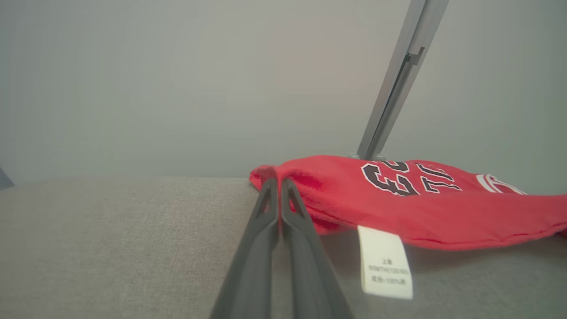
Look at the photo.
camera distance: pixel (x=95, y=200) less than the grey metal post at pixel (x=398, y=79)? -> Yes
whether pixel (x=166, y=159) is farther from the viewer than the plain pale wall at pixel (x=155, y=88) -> Yes
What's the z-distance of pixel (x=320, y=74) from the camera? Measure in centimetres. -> 43.5 cm
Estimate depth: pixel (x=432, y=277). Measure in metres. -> 0.169 m
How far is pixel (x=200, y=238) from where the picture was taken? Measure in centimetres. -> 18.0 cm
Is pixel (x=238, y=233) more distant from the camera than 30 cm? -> No
